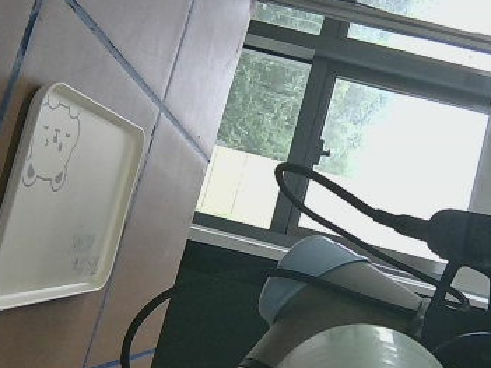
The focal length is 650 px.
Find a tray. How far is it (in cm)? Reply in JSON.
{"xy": [79, 160], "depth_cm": 71.8}
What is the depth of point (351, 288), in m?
0.435
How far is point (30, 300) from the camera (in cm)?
66.9
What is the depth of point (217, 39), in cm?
118.3
